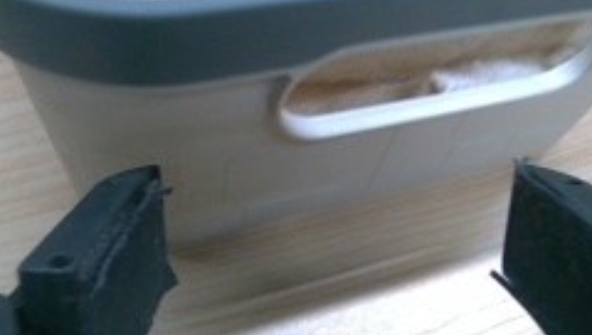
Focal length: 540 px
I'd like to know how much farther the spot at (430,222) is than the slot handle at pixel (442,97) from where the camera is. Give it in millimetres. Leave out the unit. 43
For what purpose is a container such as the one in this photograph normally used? Storing or holding items.
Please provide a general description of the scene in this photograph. A pale container with a dark grey rim or lid rests on a light surface with a wood-grain appearance. An elongated opening in its side reveals brownish and whitish material inside. Two dark, worn gripper fingers are visible at the lower left and right of the slightly blurred image.
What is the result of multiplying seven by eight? Fifty-six.
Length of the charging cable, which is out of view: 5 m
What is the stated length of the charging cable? The stated length of the charging cable is 5 m.
